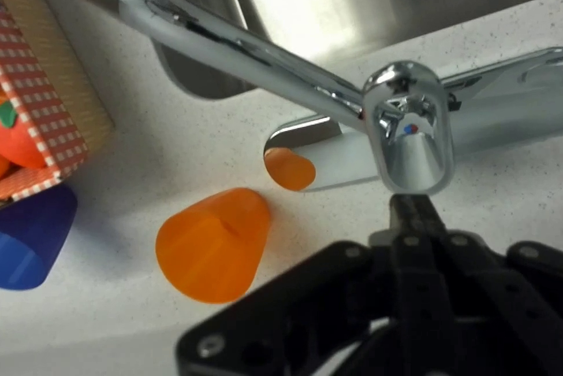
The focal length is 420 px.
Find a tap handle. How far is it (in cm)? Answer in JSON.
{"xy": [404, 94], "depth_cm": 20.7}
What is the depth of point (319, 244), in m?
0.387
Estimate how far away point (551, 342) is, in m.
0.079
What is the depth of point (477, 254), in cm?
12.0
